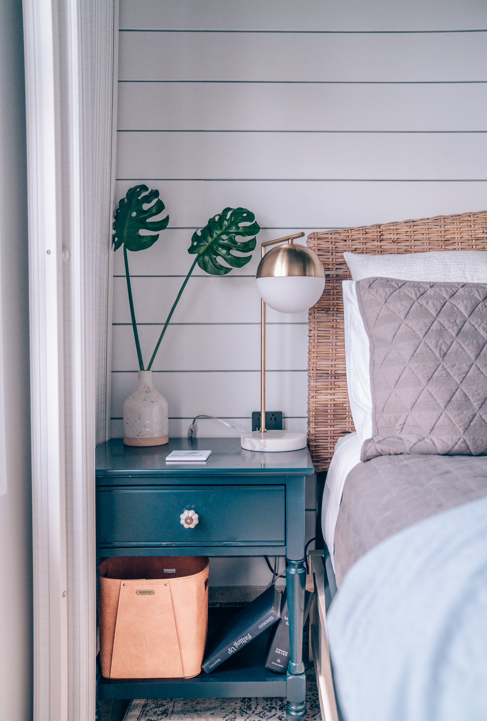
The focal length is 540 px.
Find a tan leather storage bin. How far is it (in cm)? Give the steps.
Location: (153, 616)
Edge pixels: (141, 677), (163, 557)
Apparent size = sqrt((163 - 141)^2 + (677 - 557)^2) = 122 px
Real size: about 26.0 cm
Depth = focal length * real size / apparent size = 540 * 26.0 / 122 = 115.1 cm
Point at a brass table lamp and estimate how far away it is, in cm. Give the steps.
Location: (283, 295)
Edge pixels: (268, 451), (294, 234)
Apparent size = sqrt((294 - 268)^2 + (451 - 234)^2) = 219 px
Real size: about 50.3 cm
Depth = focal length * real size / apparent size = 540 * 50.3 / 219 = 124.0 cm
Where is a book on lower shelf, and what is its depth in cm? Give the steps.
Location: (242, 628)
Edge pixels: (202, 665), (280, 594)
Apparent size = sqrt((280 - 202)^2 + (665 - 594)^2) = 105 px
Real size: about 23.6 cm
Depth = focal length * real size / apparent size = 540 * 23.6 / 105 = 121.4 cm
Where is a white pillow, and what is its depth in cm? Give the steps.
Location: (357, 363)
Edge pixels: (348, 280), (361, 443)
Apparent size = sqrt((361 - 348)^2 + (443 - 280)^2) = 164 px
Real size: about 37.6 cm
Depth = focal length * real size / apparent size = 540 * 37.6 / 164 = 123.8 cm
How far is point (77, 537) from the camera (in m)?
1.07
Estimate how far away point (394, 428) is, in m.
1.08
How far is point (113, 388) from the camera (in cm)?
152.4
